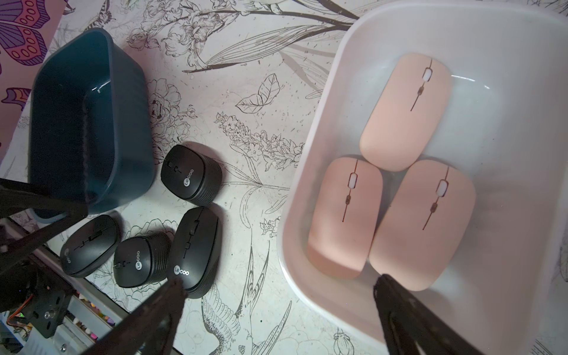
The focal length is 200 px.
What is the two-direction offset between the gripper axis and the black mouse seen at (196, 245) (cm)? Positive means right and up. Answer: -9.6, -8.1
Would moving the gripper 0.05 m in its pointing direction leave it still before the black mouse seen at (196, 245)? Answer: yep
